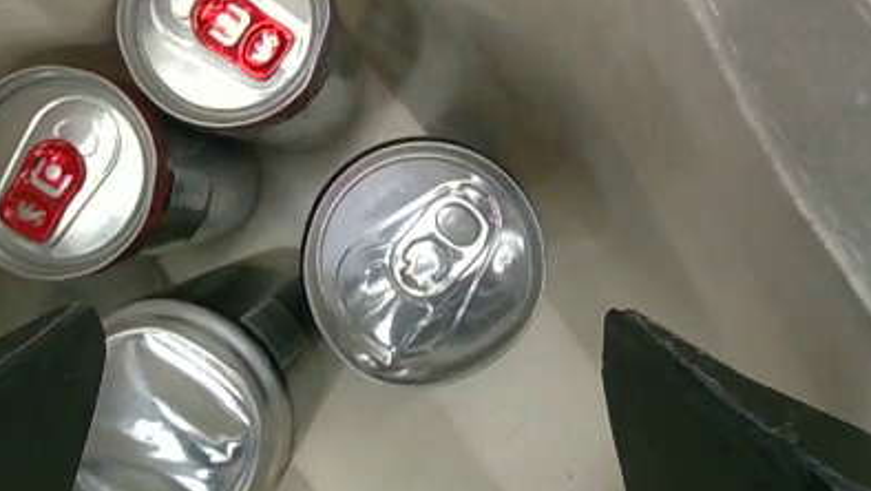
Along the gripper's pointing direction, how far is the fingertip plane from the dark can located at (76, 180), in cm? Number only.
Answer: 5.8
How far in the gripper's pointing direction does the silver can located at (423, 239) lie beyond the fingertips, in cm? Number only.
Answer: 3.7
How far must I translate sideways so my jaws align with the dark can located at (76, 180), in cm?
Answer: left by 6.8
How much do the fingers need to go left or right to get in line with the silver can located at (423, 239), in cm?
Answer: right by 1.4
